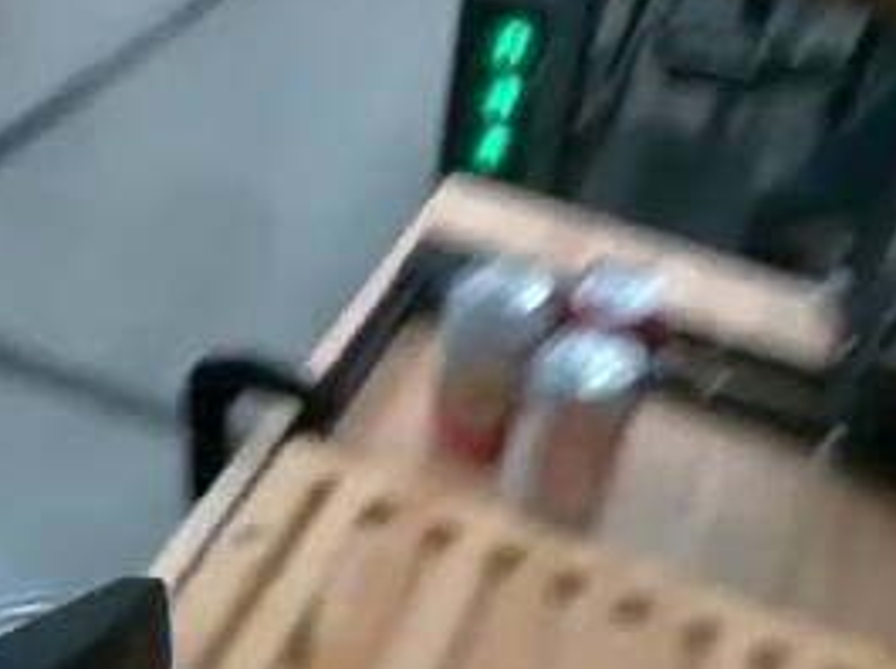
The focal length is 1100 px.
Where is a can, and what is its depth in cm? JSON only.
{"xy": [590, 363], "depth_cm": 60.4}
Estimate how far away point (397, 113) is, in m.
2.766
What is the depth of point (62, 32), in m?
2.807
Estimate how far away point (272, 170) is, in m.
2.510
